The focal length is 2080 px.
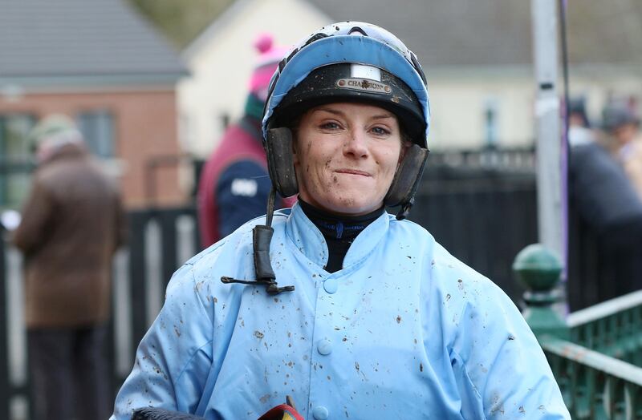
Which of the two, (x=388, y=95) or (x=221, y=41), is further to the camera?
(x=221, y=41)

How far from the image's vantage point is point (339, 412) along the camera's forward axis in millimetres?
4266

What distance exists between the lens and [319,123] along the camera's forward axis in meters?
4.59

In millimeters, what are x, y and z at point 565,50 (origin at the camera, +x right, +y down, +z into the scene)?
(822, -536, 6984)

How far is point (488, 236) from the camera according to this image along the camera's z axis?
15719mm

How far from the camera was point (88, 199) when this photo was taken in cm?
1330

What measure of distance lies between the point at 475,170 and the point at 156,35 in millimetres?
33005

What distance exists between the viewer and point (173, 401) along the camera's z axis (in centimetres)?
453

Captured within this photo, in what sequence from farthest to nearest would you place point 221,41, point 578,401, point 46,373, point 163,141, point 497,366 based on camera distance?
1. point 221,41
2. point 163,141
3. point 46,373
4. point 578,401
5. point 497,366

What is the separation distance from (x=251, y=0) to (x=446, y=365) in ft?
247

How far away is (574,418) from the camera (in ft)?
21.9

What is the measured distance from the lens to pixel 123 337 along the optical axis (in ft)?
48.0

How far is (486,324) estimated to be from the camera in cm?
429

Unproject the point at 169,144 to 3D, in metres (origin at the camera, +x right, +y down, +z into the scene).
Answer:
(-4.22, -1.83, 57.97)

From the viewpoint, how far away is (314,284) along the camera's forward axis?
446 centimetres

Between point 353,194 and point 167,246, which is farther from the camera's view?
point 167,246

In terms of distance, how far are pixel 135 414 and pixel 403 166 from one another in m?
0.85

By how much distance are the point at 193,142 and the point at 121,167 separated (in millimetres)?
22834

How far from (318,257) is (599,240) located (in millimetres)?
10627

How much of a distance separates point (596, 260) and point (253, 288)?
1123 cm

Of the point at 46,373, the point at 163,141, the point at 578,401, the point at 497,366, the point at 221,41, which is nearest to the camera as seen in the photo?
the point at 497,366

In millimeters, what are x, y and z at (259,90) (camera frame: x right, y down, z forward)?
(-247, -483, 8367)

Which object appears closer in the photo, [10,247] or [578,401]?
[578,401]
